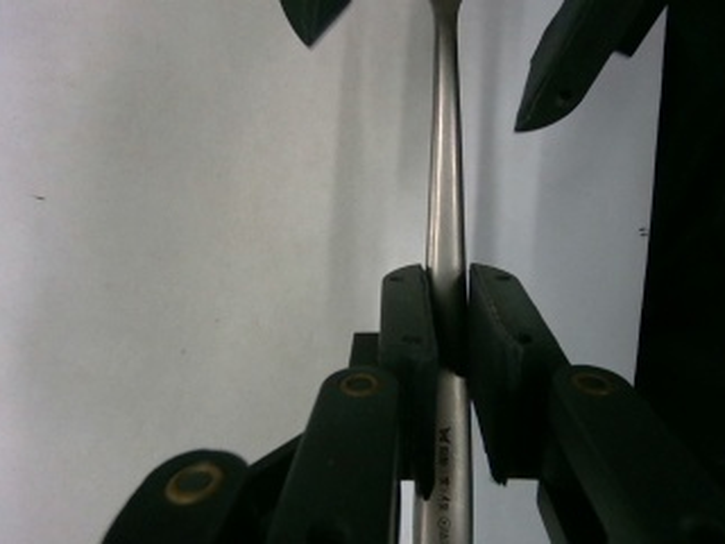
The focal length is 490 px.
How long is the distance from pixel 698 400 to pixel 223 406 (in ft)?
0.612

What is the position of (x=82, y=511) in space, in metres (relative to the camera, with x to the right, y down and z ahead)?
(-0.089, 0.077, 0.165)

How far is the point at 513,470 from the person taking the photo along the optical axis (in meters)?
0.071

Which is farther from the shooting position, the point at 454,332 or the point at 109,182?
the point at 109,182

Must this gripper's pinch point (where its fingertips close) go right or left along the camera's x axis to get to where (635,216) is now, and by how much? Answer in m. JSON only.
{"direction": "right", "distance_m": 0.067}

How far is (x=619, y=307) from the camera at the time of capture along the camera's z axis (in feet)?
0.490

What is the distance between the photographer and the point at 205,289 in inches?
6.35

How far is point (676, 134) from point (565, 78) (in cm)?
14.0

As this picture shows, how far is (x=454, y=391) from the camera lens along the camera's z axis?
0.089m

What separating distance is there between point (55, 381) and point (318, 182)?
0.106 m

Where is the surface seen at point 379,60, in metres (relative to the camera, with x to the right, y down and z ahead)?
(0.006, -0.067, 0.156)

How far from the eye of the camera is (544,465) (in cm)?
6.7

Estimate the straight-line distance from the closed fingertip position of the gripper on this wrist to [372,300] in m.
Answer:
0.047

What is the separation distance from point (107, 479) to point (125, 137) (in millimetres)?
110

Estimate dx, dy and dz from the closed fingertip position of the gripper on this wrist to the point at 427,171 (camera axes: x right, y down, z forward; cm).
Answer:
(0.1, -4.0, 4.3)

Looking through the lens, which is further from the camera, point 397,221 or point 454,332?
point 397,221

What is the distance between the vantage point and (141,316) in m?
0.163

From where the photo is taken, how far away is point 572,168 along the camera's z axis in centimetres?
15.1

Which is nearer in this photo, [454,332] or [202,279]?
[454,332]

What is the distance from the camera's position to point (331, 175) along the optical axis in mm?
158

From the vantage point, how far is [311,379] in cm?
15.8

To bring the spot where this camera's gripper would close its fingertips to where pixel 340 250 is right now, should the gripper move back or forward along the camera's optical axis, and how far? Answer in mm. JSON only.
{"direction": "forward", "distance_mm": 45}

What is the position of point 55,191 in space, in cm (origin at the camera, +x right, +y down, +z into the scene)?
(-9.8, -2.6, 16.6)

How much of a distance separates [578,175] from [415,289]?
0.303ft

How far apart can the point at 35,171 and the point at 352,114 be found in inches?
4.07
